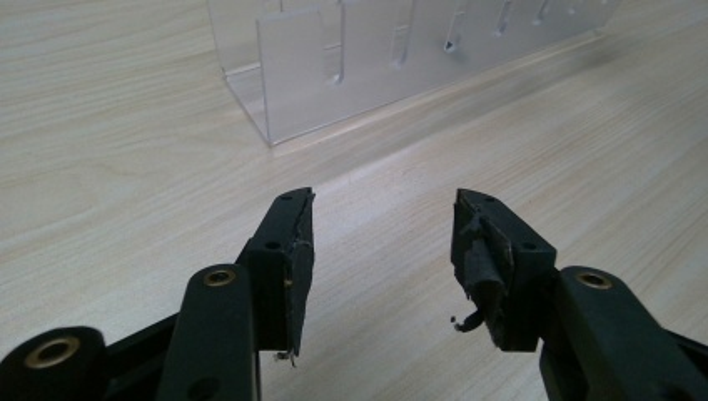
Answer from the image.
**Question:** How much larger is the depth of the surface at [32, 184] than that of the surface at [483, 351] in cm?
**Answer:** 2.2 centimetres

**Question:** Depth of the surface at [471, 142] from the viewer?
A) 20.3 centimetres B) 13.7 centimetres
**Answer:** A) 20.3 centimetres

**Question:** Determine whether the surface at [89, 79] is positioned farther from the camera than the surface at [533, 311].
A) No B) Yes
**Answer:** B) Yes

